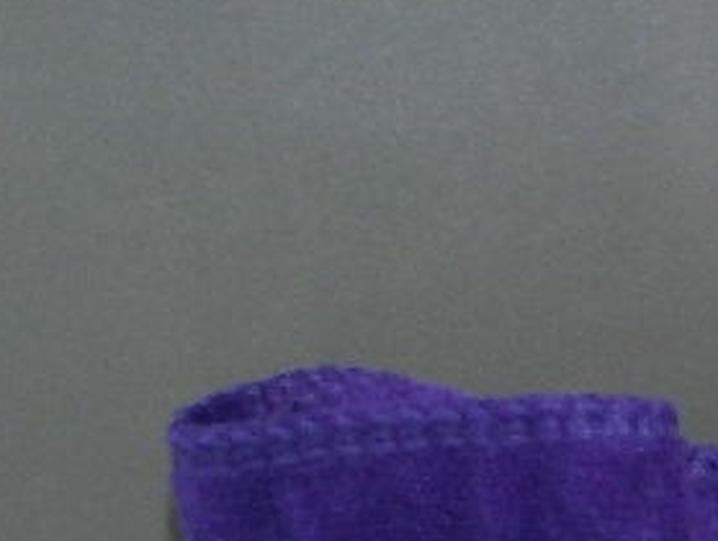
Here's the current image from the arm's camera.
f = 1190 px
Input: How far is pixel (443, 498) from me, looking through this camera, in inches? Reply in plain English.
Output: Somewhere near 5.5 inches.
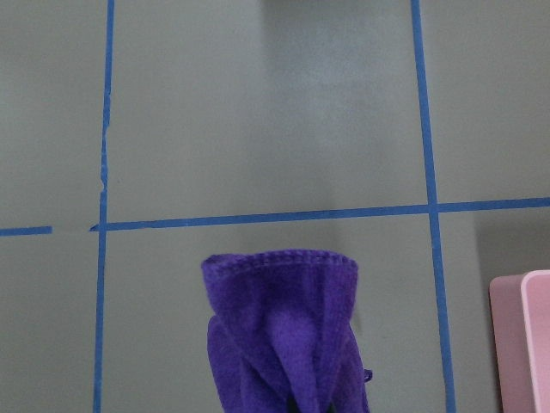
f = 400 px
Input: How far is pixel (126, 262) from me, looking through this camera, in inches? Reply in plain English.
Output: Somewhere near 19.6 inches.
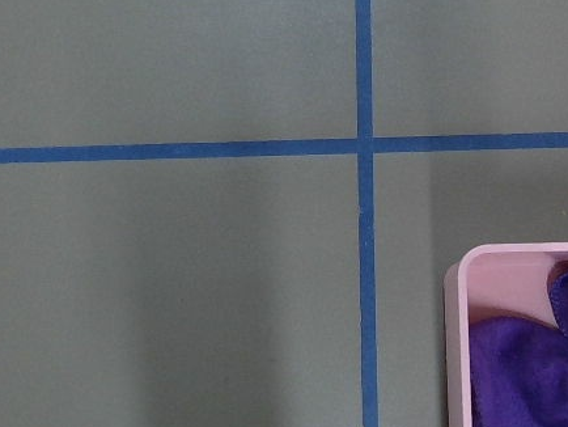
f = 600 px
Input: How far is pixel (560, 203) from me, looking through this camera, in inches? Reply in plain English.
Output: Somewhere near 15.0 inches.
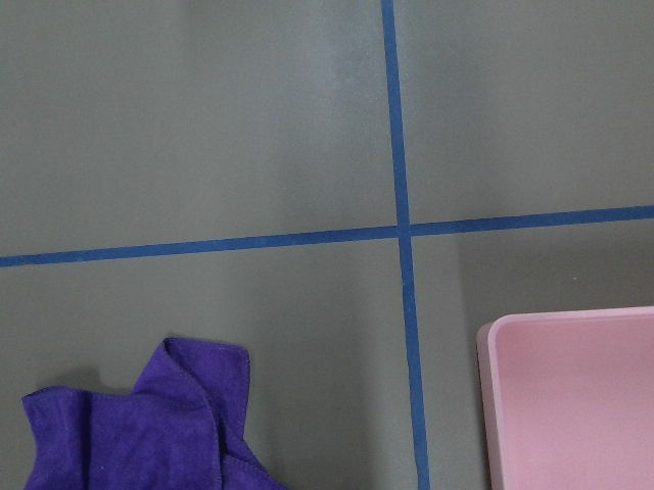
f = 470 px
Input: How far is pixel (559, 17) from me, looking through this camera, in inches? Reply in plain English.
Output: Somewhere near 15.4 inches.
